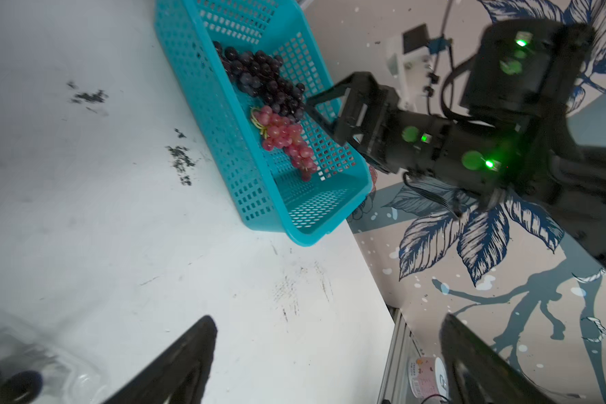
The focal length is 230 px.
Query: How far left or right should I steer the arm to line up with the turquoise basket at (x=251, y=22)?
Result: With respect to the gripper tips, the lateral displacement of the turquoise basket is 12.5 cm to the left.
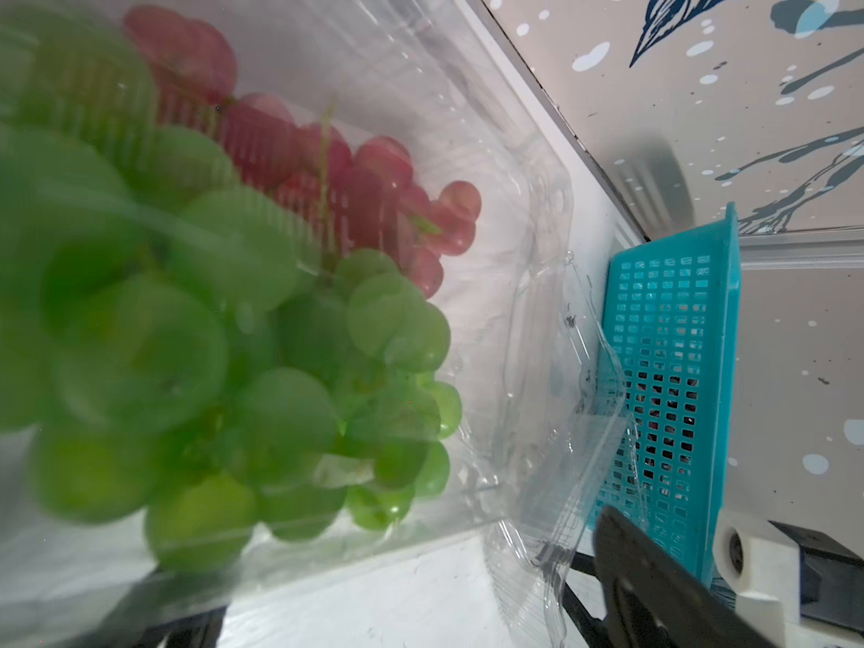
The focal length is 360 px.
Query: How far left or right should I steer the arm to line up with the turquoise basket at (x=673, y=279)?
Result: With respect to the gripper tips, the lateral displacement of the turquoise basket is 25.0 cm to the right.
